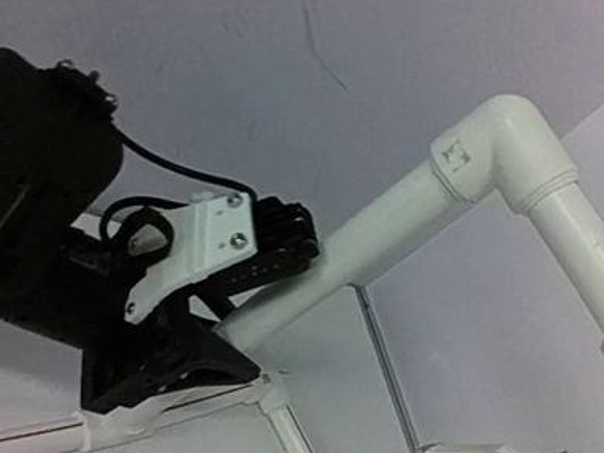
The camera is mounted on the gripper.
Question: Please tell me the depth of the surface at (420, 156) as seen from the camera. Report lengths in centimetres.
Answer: roughly 63.2 cm

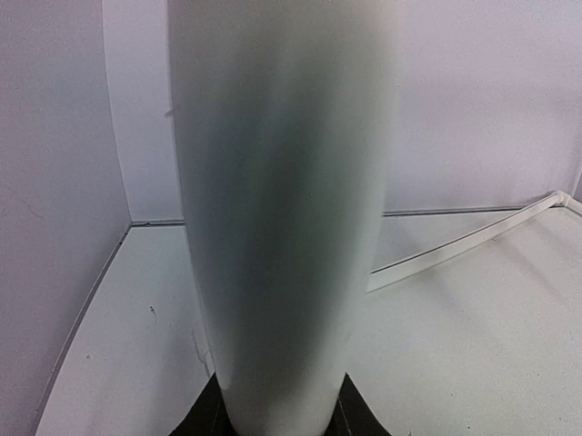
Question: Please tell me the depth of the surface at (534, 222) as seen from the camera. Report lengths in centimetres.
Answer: roughly 51.8 cm

